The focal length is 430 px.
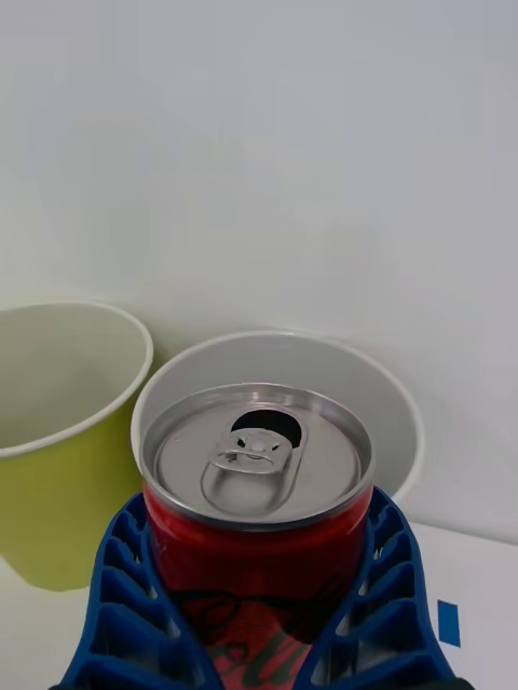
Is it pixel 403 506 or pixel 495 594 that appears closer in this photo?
pixel 495 594

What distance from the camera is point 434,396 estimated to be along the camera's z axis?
387 mm

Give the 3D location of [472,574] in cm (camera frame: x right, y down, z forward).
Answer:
(23.1, 24.0, 44.4)

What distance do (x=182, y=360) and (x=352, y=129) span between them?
0.713 feet

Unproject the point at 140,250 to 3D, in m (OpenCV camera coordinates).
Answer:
(-0.101, -0.087, 0.378)

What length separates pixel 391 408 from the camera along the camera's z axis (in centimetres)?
34.0

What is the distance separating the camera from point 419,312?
1.120 ft

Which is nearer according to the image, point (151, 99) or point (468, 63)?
point (468, 63)

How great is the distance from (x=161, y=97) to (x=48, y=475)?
0.292m

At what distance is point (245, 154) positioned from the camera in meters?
0.321

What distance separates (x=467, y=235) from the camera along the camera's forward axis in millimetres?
299

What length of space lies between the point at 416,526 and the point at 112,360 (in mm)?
389

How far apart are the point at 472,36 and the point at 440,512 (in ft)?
1.475

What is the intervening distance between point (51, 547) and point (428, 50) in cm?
47.4

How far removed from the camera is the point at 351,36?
27.2 cm

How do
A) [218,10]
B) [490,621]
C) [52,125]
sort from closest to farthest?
[218,10], [52,125], [490,621]

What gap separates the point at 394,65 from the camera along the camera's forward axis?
10.72 inches

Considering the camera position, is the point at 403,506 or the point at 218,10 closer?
the point at 218,10

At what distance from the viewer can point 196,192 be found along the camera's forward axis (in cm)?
34.0

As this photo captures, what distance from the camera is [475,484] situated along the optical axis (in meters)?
0.443

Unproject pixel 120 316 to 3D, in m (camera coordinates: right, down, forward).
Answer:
(-0.129, -0.031, 0.409)

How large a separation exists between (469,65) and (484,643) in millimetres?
478

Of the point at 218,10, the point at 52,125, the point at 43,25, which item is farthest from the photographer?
the point at 52,125
